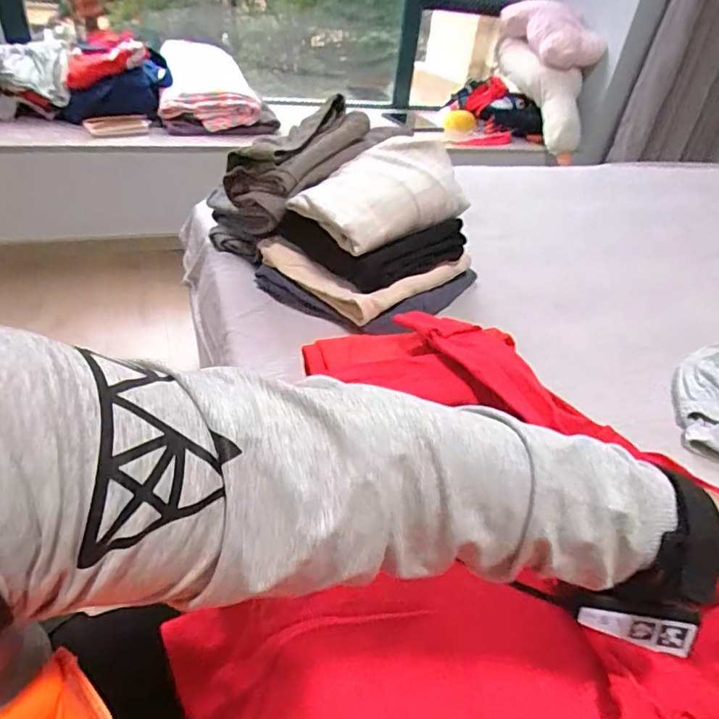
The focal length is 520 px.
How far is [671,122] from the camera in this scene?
6.507 ft

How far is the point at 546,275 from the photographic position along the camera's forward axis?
2.736 ft

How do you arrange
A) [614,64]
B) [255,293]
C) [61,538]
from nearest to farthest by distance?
[61,538]
[255,293]
[614,64]

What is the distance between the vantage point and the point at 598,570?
0.870ft

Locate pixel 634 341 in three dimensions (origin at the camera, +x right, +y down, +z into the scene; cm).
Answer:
(38.1, -2.5, 71.8)

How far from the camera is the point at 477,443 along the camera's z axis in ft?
0.800

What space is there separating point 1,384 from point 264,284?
56.2cm

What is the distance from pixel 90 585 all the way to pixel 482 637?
0.929 feet

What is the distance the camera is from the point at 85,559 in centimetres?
15.8

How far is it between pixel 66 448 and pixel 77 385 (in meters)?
0.020

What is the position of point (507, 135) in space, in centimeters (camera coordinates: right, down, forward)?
(61.5, -93.1, 215.1)

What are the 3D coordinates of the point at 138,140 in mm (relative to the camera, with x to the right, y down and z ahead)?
(-724, -717, 1696)

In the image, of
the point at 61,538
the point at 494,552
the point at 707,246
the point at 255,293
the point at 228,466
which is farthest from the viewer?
the point at 707,246

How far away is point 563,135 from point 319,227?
175.9 centimetres

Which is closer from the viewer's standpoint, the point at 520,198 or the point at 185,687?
the point at 185,687

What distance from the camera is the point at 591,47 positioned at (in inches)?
79.71

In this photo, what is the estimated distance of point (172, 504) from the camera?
17.4 cm

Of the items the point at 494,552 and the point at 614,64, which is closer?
the point at 494,552

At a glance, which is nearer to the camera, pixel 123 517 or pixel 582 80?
pixel 123 517

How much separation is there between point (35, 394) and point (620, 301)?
839 millimetres

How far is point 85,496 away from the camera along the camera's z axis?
15.2 centimetres

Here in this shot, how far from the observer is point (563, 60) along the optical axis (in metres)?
2.011

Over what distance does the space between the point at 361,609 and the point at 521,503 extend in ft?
0.574
